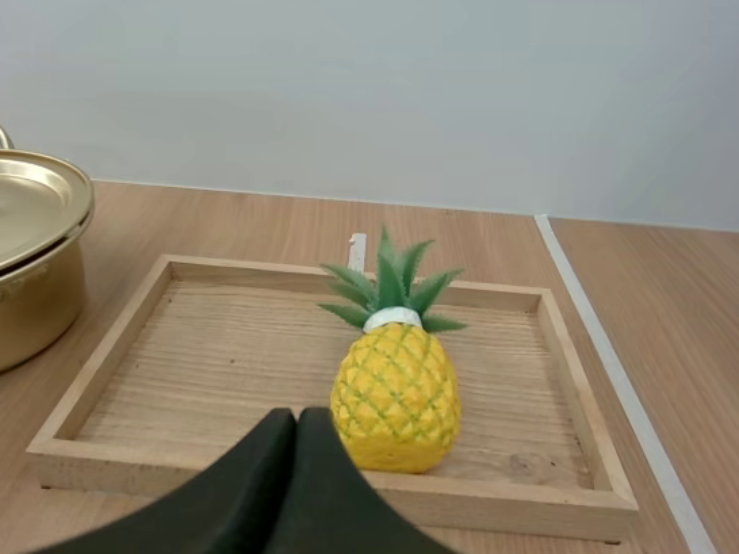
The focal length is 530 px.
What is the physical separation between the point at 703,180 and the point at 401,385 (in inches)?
15.41

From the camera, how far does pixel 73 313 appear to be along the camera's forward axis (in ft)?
1.033

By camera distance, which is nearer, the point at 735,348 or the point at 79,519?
the point at 79,519

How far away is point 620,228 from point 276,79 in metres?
0.326

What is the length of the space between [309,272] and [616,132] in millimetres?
285

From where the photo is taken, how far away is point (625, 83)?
415 millimetres

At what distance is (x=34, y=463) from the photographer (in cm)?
22.2

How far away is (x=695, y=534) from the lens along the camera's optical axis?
23.6 centimetres

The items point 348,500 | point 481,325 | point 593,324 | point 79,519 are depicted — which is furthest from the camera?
point 593,324

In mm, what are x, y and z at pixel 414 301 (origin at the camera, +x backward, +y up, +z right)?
(-268, -12, 23)

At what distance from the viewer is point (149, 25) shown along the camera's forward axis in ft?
1.325

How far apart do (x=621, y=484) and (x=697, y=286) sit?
0.801 ft

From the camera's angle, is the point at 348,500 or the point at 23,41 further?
the point at 23,41

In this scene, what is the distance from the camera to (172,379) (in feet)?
0.914

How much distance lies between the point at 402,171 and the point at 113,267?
24.8cm

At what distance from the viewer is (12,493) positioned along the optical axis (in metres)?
0.227

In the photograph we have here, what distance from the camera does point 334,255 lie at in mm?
408

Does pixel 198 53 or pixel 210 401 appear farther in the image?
pixel 198 53

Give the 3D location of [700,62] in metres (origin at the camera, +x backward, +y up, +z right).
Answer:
(-0.404, 0.162, 0.251)

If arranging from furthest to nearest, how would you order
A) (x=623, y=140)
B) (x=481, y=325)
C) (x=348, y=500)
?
(x=623, y=140), (x=481, y=325), (x=348, y=500)

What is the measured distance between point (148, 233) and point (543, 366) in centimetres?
30.9

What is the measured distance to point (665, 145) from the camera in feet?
1.453

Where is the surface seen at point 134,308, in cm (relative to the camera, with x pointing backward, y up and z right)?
(-30.1, -1.8, -13.6)
